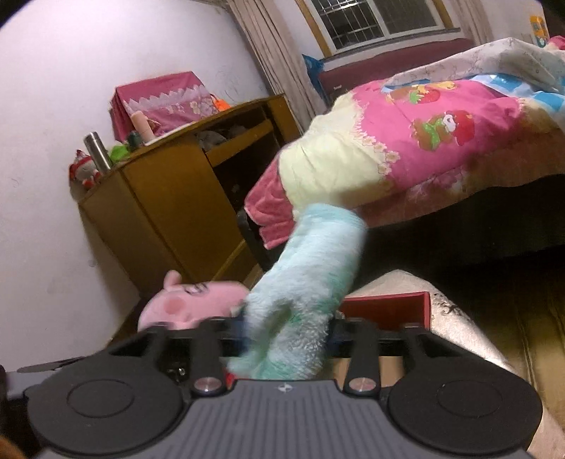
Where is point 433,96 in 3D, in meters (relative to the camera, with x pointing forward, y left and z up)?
(0.345, -0.254, 0.255)

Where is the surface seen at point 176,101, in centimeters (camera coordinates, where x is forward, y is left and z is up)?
(123.9, 61.5, 81.4)

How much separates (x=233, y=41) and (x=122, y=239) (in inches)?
94.34

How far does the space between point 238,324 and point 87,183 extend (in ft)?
3.65

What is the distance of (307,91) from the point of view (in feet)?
7.66

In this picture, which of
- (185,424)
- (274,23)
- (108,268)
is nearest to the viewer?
(185,424)

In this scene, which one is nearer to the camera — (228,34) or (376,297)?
(376,297)

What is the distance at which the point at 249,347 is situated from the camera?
0.09m

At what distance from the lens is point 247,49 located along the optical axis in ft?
7.46

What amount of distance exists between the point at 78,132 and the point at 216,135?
673 millimetres

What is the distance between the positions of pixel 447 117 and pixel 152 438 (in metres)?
0.45

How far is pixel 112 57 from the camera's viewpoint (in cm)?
94.7

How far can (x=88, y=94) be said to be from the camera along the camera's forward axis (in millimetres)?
852

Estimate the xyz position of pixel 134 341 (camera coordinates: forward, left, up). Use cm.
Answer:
(7.3, 5.0, -3.2)

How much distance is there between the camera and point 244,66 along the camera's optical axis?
218.3 cm

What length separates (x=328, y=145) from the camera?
429mm

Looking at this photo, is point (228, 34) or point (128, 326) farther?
point (228, 34)

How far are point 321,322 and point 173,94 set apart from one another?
5.186 feet

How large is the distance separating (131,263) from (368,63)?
2.60 m

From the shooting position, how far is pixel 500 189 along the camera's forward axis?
324 mm

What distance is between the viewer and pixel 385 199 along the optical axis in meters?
0.40

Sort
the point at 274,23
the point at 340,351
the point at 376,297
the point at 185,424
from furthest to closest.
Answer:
the point at 274,23, the point at 376,297, the point at 340,351, the point at 185,424

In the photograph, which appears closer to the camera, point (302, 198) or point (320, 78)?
point (302, 198)
